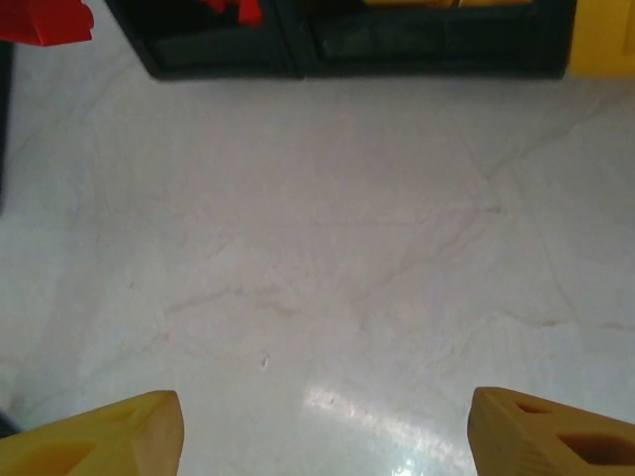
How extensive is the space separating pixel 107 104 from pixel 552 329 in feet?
1.189

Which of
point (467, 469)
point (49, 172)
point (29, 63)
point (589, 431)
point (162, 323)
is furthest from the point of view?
point (29, 63)

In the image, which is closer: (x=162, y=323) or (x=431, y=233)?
(x=431, y=233)

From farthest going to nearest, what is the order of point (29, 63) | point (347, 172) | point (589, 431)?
point (29, 63)
point (347, 172)
point (589, 431)

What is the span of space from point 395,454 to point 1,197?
18.46 inches

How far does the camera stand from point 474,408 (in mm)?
90

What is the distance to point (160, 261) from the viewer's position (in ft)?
1.044

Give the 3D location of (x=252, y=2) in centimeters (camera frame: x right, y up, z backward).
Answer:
(-3.5, 12.7, -23.7)

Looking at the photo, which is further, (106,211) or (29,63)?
(29,63)

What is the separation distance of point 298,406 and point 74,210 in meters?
0.272

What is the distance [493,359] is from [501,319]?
19mm

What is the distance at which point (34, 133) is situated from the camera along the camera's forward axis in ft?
1.394

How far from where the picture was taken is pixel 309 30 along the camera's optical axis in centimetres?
20.1

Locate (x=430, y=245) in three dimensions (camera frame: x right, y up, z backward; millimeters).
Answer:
(56, -4, -214)

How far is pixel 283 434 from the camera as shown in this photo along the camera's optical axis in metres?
0.253

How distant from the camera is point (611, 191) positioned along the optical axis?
0.578 feet

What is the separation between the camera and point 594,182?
0.589ft

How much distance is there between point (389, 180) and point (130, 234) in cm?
21.5

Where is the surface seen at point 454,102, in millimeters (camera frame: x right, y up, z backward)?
(67, 66, -212)

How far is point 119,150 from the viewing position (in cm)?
35.1

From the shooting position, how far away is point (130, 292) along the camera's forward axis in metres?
0.334

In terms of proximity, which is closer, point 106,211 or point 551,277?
point 551,277

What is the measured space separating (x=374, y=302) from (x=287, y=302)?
56mm
